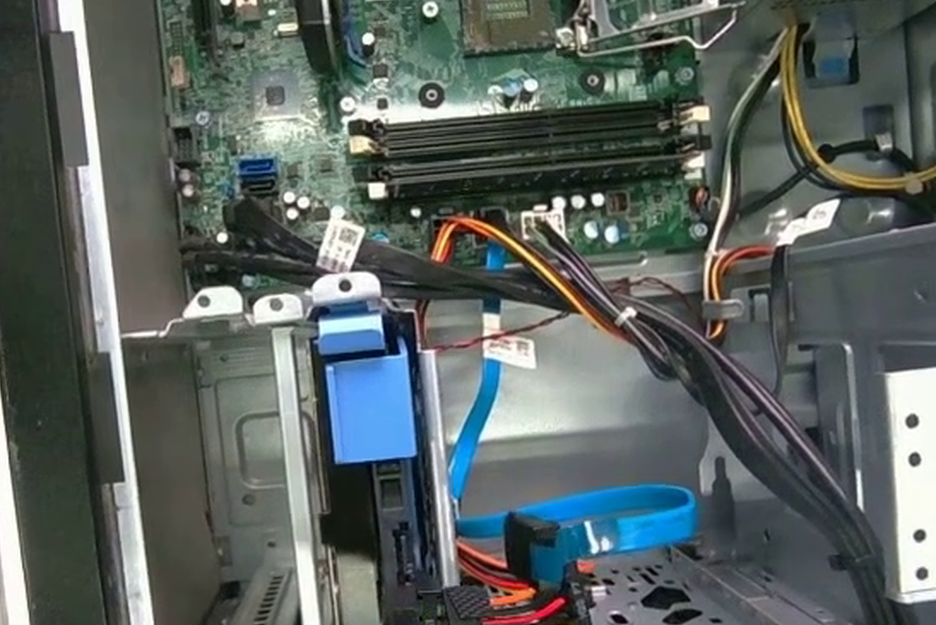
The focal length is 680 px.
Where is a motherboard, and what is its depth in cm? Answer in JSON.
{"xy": [529, 41], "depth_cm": 31.2}
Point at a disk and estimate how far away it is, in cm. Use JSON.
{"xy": [367, 398], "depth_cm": 17.4}
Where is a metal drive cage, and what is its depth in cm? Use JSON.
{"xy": [242, 454], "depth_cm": 33.0}
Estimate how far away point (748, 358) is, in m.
0.28
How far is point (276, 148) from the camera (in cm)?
31.2
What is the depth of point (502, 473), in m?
0.34
